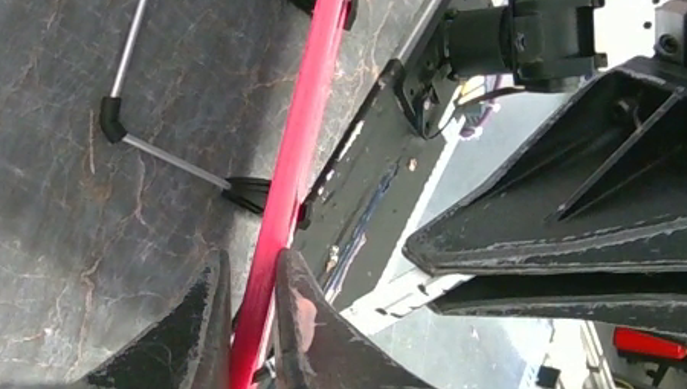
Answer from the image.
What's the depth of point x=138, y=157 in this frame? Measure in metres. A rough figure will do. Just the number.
0.37
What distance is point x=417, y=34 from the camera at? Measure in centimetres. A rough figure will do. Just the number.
61
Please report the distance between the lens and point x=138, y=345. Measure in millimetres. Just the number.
91
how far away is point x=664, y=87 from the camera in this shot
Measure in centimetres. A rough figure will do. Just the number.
19
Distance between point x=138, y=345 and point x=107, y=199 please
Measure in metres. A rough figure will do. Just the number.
0.28
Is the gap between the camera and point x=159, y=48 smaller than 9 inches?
Nope
